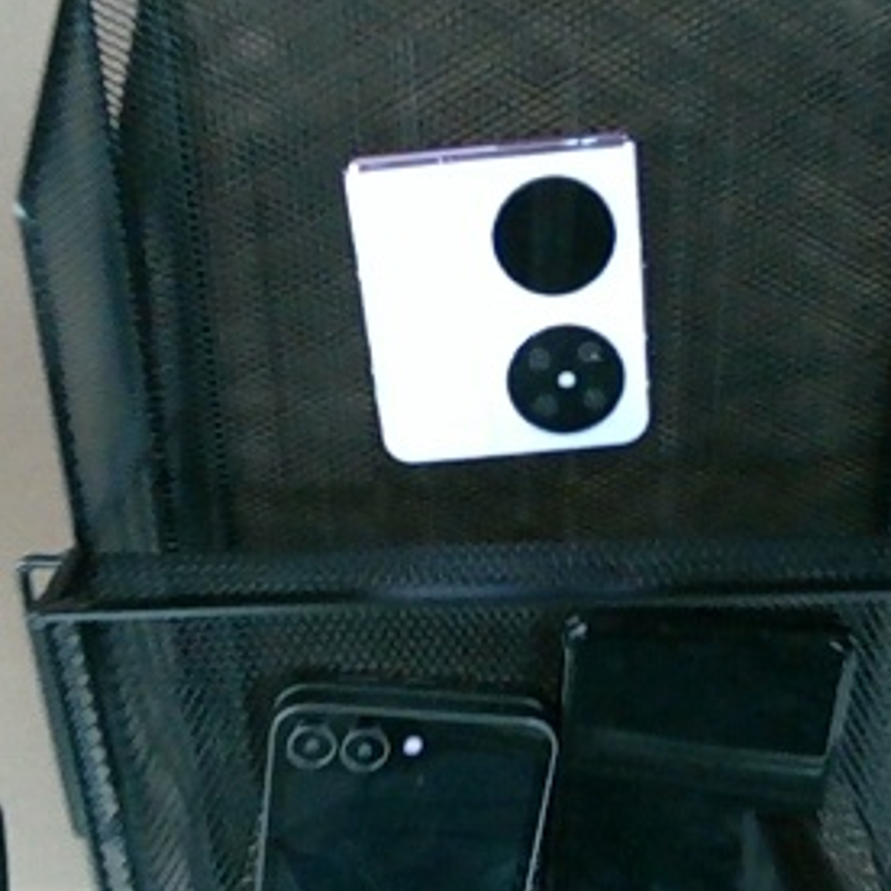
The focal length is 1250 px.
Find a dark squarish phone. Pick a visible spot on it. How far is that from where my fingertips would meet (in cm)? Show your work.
Where the fingertips would meet: pixel (387, 844), depth ~ 16.4 cm
Dark squarish phone: pixel (398, 828), depth ~ 32.0 cm
Ahead = object depth - fingertip depth = 32.0 - 16.4 = 15.6 cm
Right of the fingertips ~ -0.7 cm
Down from the fingertips ~ 5.3 cm
Distance = sqrt(ahead**2 + right**2 + down**2) = sqrt(15.6**2 + (-0.7)**2 + 5.3**2) = 16.5 cm
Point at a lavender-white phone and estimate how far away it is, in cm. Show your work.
Pixel: (505, 298)
Edge pixels: (488, 148), (520, 456)
Apparent span = sqrt((520 - 488)**2 + (456 - 148)**2) = 310 px
Real span ~ 8.4 cm
Depth = focal length * real span / apparent span = 1250 * 8.4 / 310 = 33.9 cm
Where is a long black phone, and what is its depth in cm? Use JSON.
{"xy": [686, 853], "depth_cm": 32.8}
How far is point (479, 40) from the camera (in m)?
0.38
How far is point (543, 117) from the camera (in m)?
0.39
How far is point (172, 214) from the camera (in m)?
0.39
